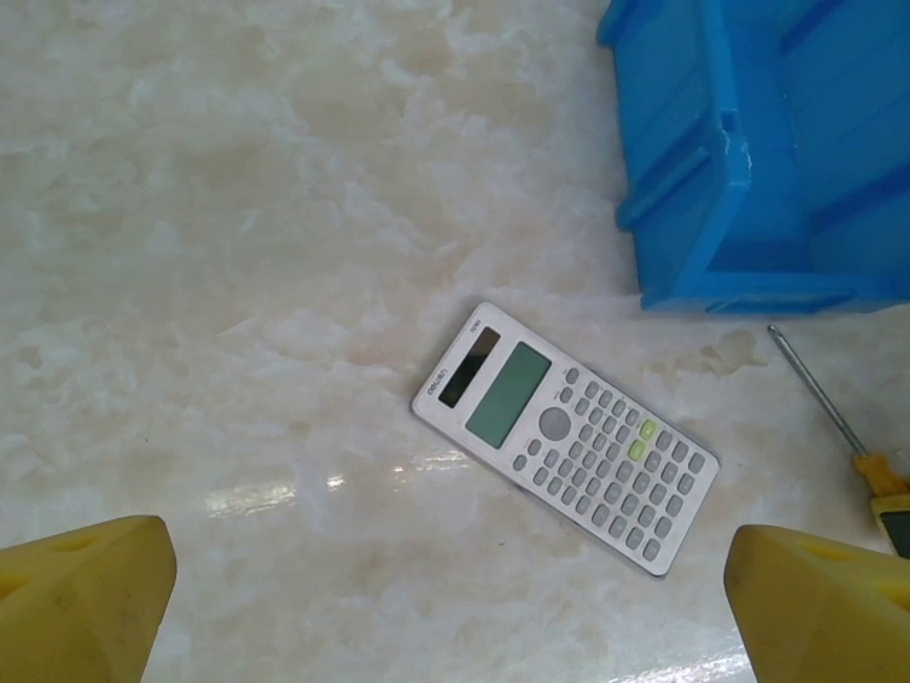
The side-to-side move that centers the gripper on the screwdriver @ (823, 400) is 24 centimeters to the right.
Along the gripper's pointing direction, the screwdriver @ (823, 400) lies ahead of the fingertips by 24 centimeters.
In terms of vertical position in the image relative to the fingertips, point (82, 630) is further down.
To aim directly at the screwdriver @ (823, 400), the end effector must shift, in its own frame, down.
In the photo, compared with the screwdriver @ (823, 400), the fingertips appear lower.
